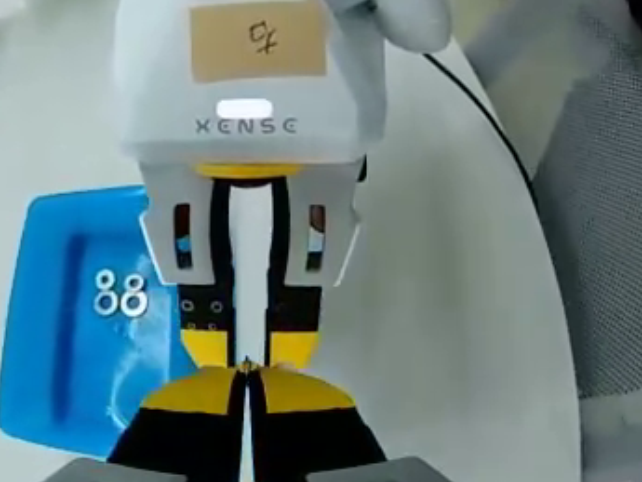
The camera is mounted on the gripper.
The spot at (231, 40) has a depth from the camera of 6.5 cm.
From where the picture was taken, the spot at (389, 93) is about 33.9 cm away.
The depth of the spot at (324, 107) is 7.2 cm.
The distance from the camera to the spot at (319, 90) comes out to 7.1 cm.
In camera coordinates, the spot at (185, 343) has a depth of 16.0 cm.
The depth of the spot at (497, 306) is 26.3 cm.
